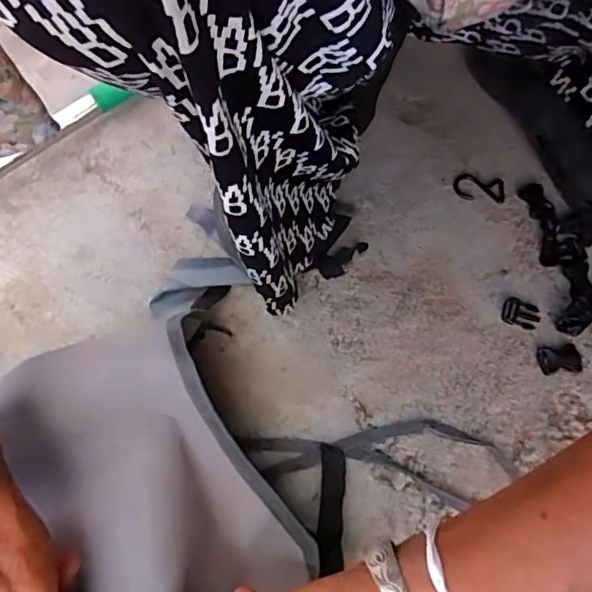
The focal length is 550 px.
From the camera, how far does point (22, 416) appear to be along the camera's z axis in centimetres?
34.2

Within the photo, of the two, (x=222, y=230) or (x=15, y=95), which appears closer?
(x=15, y=95)

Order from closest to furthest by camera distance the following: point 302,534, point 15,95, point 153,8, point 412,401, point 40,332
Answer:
point 153,8 → point 15,95 → point 302,534 → point 412,401 → point 40,332

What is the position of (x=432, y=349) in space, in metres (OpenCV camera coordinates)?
(0.124, 0.049, 0.498)

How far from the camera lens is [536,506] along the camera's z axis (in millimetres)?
211

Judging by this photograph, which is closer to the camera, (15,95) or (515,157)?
(15,95)

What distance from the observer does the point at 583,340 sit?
50.7 centimetres

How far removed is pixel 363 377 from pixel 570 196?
11.19 inches

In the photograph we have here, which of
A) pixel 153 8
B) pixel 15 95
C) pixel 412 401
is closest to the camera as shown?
pixel 153 8

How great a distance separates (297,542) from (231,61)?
0.306 metres

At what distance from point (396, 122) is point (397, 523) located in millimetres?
403

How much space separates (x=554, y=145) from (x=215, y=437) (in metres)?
0.418

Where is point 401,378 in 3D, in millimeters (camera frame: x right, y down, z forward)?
(94, 73, 488)

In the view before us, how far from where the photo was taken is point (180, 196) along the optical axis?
0.561 metres

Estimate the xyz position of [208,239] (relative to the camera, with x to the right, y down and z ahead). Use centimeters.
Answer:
(-8.7, -5.8, 55.1)

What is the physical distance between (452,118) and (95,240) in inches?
16.01

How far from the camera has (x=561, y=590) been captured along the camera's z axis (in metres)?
0.198

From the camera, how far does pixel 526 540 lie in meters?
0.203

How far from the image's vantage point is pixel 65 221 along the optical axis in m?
0.583

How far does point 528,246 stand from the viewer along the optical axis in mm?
539

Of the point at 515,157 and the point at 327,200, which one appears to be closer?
the point at 327,200

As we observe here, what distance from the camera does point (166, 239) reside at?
559 mm

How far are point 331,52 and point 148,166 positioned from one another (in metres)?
0.361
